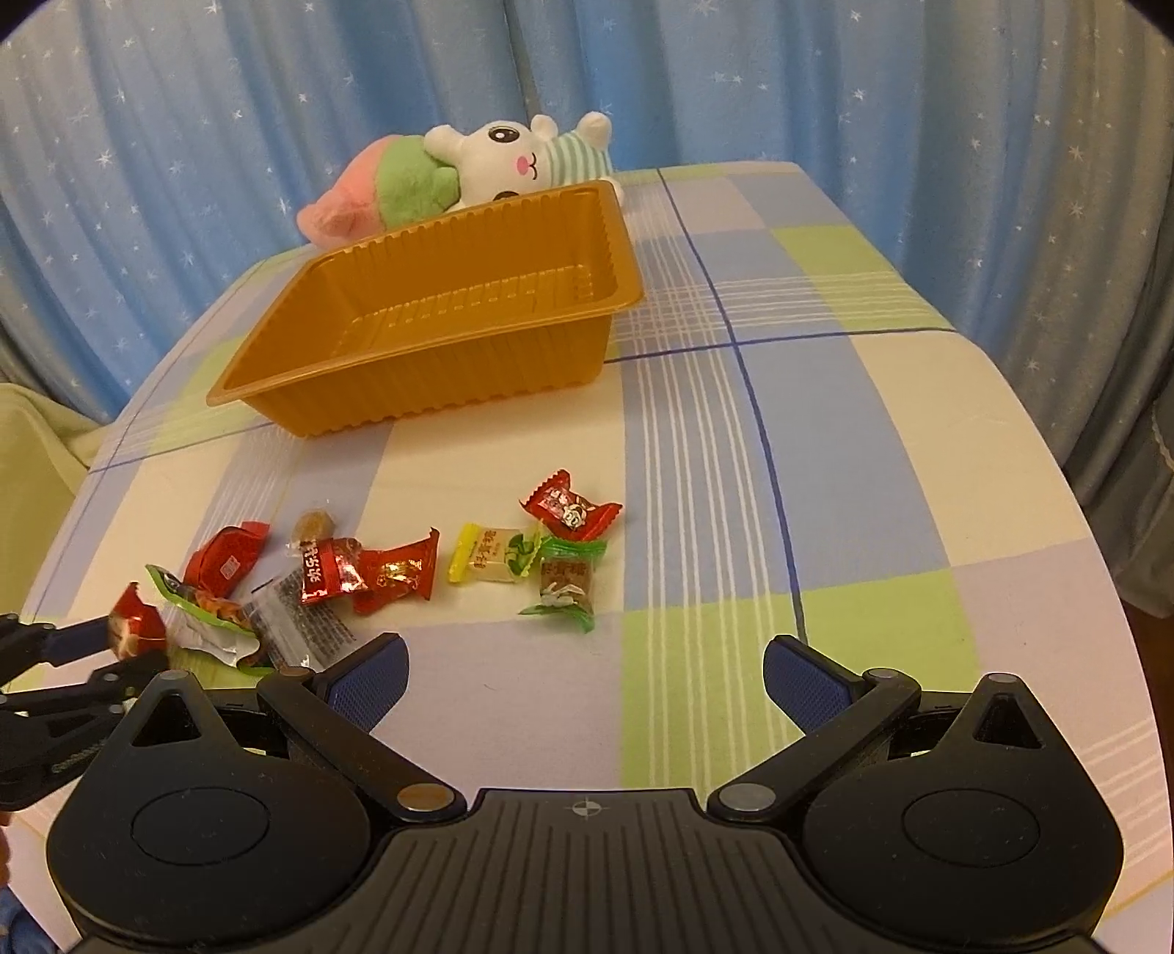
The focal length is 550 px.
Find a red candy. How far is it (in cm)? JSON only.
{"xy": [569, 514], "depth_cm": 24.5}
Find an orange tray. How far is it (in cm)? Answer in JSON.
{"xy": [499, 299], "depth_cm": 41.0}
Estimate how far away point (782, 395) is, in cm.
29.0
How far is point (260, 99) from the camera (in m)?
0.521
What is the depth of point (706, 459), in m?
0.272
